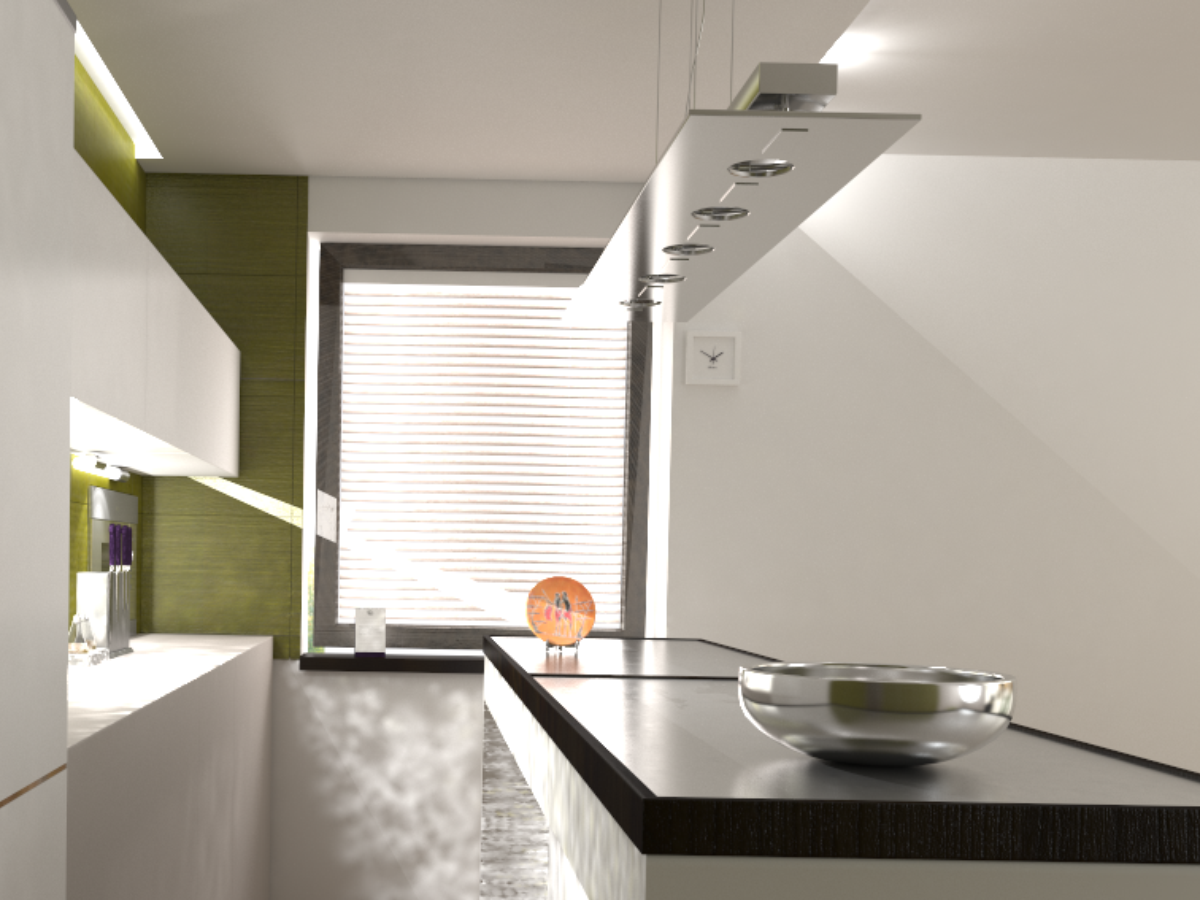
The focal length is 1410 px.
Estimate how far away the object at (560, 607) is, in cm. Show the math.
Endpoints: (560, 576), (560, 647)
Real span ≈ 18.2 cm
Apparent span = 647 - 576 = 71 px
Depth = focal length * real span / apparent span = 1410 * 18.2 / 71 = 361.4 cm
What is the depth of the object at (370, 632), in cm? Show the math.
Endpoints: (370, 607), (370, 656)
Real span ≈ 17.0 cm
Apparent span = 656 - 607 = 49 px
Depth = focal length * real span / apparent span = 1410 * 17.0 / 49 = 489.2 cm
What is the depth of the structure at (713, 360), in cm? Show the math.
Endpoints: (713, 329), (713, 384)
Real span ≈ 18.5 cm
Apparent span = 384 - 329 = 55 px
Depth = focal length * real span / apparent span = 1410 * 18.5 / 55 = 474.3 cm
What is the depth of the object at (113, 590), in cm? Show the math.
Endpoints: (113, 524), (112, 655)
Real span ≈ 34.3 cm
Apparent span = sqrt((113 - 112)^2 + (655 - 524)^2) = 131 px
Depth = focal length * real span / apparent span = 1410 * 34.3 / 131 = 369.2 cm
